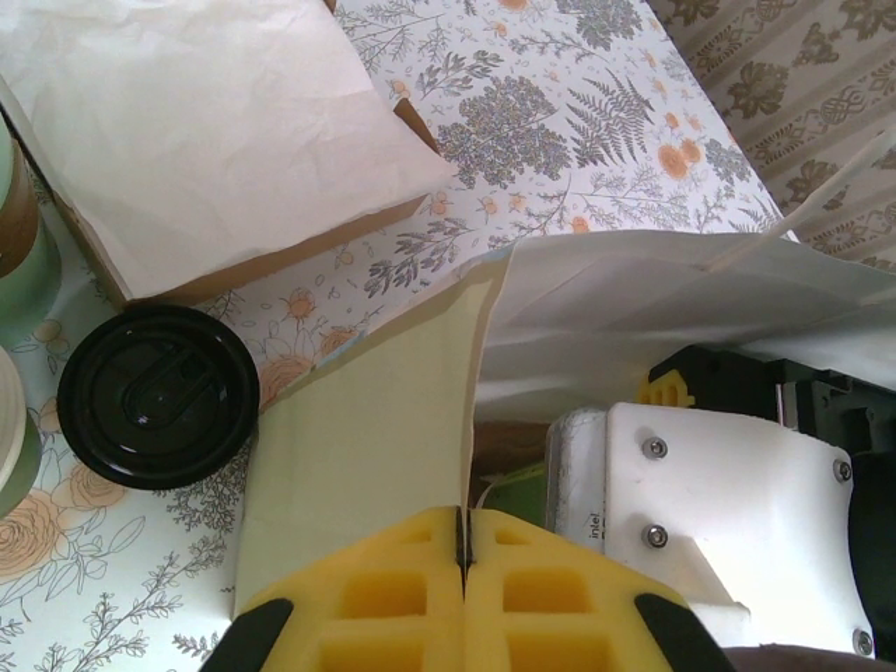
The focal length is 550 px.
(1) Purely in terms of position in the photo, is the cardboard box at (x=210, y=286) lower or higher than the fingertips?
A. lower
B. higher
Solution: B
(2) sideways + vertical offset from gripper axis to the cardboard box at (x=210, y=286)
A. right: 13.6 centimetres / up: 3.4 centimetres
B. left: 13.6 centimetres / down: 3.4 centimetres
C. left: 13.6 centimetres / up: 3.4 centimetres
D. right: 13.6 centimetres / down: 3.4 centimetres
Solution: B
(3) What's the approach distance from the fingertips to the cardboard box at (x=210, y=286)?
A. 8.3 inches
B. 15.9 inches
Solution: A
